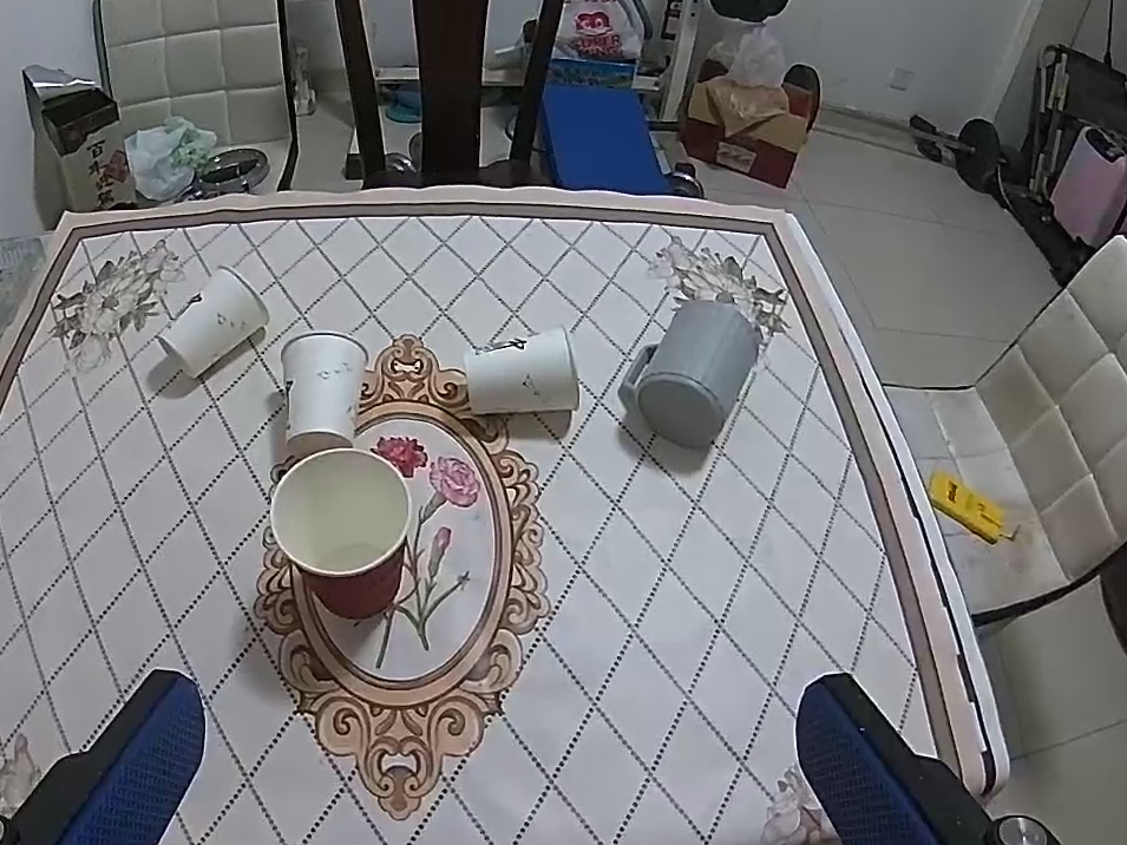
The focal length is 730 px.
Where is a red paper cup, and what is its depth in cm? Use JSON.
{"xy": [347, 537], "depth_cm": 43.4}
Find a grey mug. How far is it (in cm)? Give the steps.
Location: (692, 371)
Edges: (654, 351), (739, 392)
Size in the image = √((739 − 654)² + (392 − 351)²) = 94 px
Actual size ≈ 7.8 cm
Depth = focal length × actual size ÷ size in the image = 730 × 7.8 ÷ 94 = 60.6 cm
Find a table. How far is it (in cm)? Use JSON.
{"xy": [682, 614], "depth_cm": 52.6}
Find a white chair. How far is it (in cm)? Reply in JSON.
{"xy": [1094, 425], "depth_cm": 83.3}
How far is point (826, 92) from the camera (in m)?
2.363
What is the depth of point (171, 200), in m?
1.244
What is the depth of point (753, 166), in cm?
211.1
